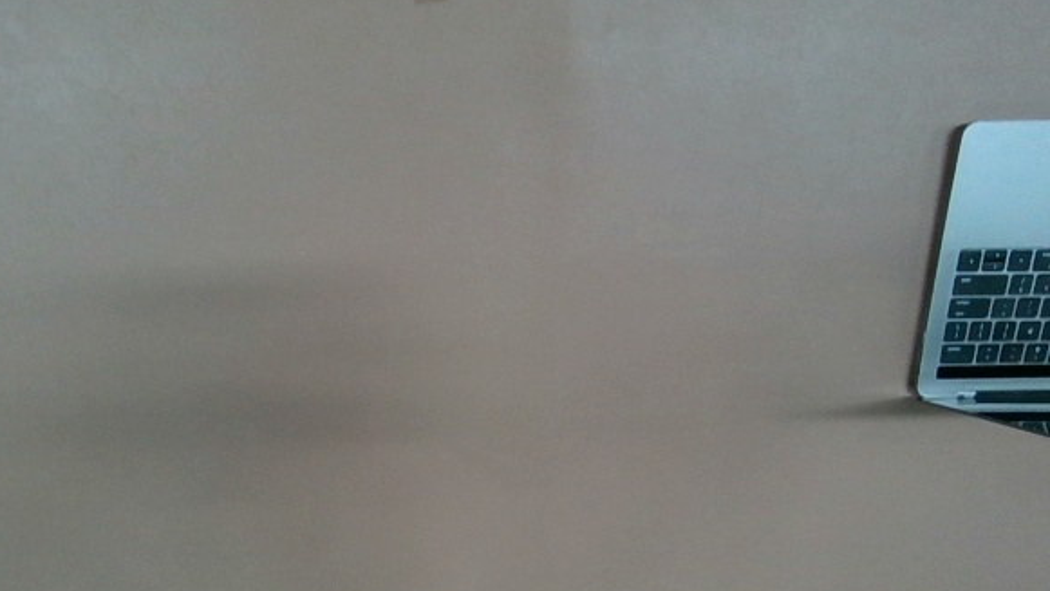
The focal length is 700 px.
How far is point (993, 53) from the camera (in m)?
0.490
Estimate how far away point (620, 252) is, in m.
0.534
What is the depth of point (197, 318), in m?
0.554
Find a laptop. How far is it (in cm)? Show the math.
Location: (984, 355)
Endpoints: (982, 121), (982, 414)
Apparent size = 414 - 121 = 293 px
True size: about 22.8 cm
Distance from the camera = focal length * true size / apparent size = 700 * 22.8 / 293 = 54.5 cm
